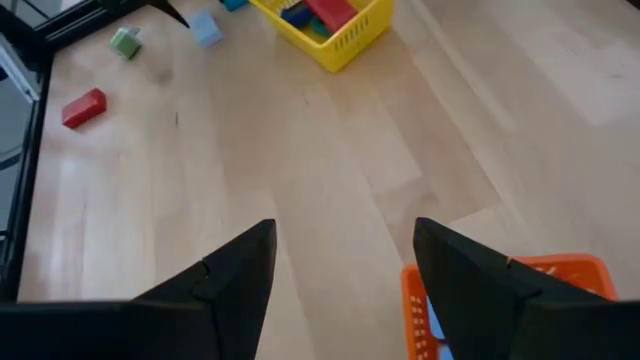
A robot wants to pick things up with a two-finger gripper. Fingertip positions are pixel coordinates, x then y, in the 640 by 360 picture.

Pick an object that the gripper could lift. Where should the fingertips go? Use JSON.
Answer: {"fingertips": [[99, 83], [106, 118]]}

